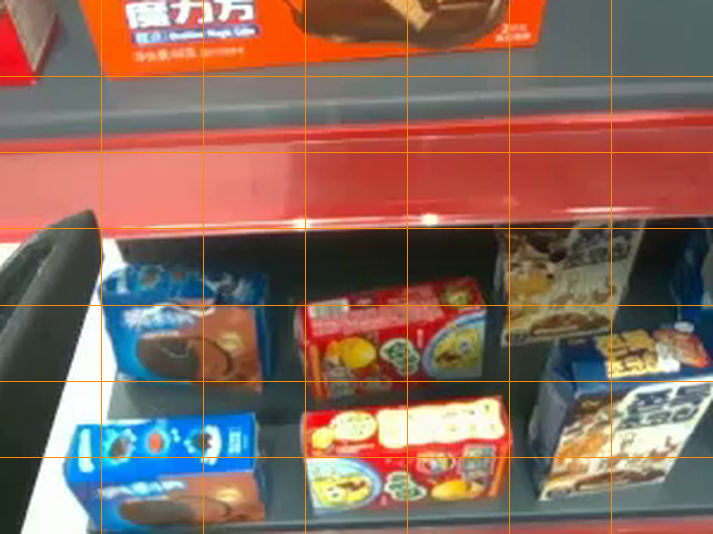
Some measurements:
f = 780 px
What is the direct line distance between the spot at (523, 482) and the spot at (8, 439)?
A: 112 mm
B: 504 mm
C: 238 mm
B
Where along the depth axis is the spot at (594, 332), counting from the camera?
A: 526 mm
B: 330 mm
A
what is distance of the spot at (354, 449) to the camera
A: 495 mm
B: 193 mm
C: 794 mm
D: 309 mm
A
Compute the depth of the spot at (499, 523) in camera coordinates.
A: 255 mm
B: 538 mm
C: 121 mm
B
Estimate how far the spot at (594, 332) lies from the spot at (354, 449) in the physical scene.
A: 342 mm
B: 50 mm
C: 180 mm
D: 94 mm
C
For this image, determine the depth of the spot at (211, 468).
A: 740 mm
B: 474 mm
B
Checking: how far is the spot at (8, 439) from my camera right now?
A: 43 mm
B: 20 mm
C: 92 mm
C
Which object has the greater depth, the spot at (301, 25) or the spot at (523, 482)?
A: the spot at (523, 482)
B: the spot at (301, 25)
A
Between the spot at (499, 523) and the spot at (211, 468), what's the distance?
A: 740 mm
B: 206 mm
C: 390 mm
B
